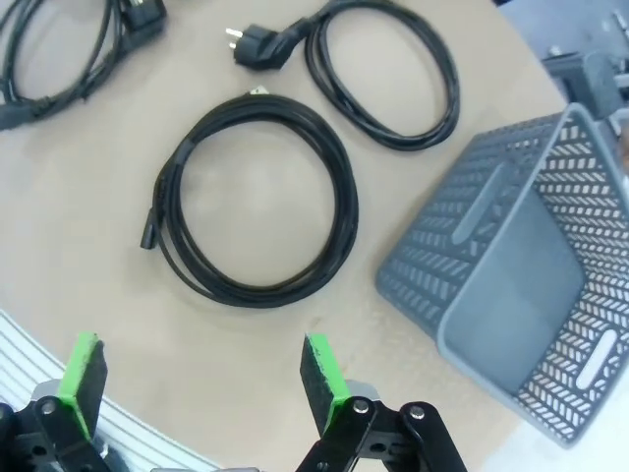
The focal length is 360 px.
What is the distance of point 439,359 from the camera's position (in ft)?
1.14

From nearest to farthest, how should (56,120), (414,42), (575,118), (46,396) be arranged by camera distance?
(46,396) < (575,118) < (56,120) < (414,42)

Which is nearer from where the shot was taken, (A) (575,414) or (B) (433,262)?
(B) (433,262)

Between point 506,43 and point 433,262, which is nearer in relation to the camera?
point 433,262

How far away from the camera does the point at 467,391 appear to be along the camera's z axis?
36.3 cm

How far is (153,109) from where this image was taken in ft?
0.84

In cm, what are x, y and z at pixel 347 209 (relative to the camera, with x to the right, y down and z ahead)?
(2.7, -2.7, 28.7)

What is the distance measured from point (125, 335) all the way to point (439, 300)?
10.18 inches

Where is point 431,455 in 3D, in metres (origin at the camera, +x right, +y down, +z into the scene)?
(0.030, 0.054, 0.076)

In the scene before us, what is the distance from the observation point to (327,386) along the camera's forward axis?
10.1cm

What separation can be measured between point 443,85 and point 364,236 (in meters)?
0.17

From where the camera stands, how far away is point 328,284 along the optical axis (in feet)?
1.01

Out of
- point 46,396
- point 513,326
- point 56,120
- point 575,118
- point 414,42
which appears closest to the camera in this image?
point 46,396

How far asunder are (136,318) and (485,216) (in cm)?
29.0

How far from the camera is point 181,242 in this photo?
0.27m

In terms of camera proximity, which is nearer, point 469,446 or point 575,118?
point 575,118

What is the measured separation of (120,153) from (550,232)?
462mm

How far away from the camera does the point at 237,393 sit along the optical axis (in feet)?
1.00

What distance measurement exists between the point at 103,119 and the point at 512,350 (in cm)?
50.1

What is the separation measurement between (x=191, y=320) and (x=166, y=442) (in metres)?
0.14

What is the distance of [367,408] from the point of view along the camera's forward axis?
0.295ft

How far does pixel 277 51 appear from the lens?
24.1cm

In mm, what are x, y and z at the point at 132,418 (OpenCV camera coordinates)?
(-179, 172, 288)
